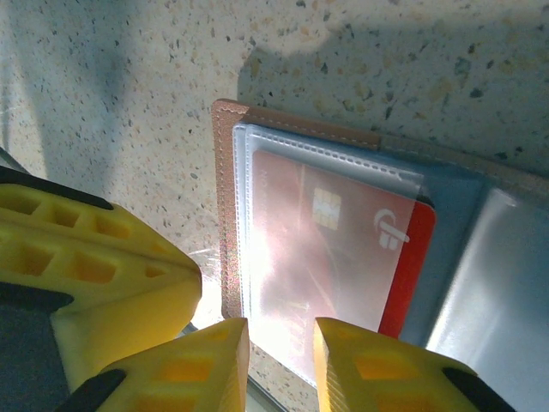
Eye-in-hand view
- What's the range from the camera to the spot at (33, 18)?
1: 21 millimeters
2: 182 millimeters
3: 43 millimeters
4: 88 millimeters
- 2: 182 millimeters
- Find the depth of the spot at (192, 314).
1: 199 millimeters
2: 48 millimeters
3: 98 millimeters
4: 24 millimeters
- 3: 98 millimeters
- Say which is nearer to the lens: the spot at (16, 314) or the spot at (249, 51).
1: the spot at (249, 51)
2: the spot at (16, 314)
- 2: the spot at (16, 314)
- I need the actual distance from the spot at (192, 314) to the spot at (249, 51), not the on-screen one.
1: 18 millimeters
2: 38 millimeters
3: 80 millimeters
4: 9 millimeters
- 3: 80 millimeters
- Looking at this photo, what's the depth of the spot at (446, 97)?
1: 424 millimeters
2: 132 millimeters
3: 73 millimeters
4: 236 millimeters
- 3: 73 millimeters
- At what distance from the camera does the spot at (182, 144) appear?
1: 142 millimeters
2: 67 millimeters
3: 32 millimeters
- 1: 142 millimeters
